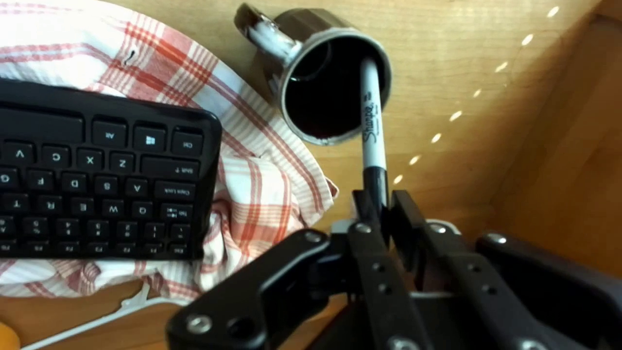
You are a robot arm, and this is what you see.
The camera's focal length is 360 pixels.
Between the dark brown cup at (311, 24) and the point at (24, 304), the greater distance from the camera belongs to the point at (24, 304).
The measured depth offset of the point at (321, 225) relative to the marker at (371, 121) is 0.228 meters.
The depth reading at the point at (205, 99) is 0.263 meters.
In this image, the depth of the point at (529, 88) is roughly 0.387 meters.
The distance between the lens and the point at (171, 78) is 0.249 meters.
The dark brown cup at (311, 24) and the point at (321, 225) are 0.256 meters apart.
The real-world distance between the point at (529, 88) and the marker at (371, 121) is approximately 0.291 meters.
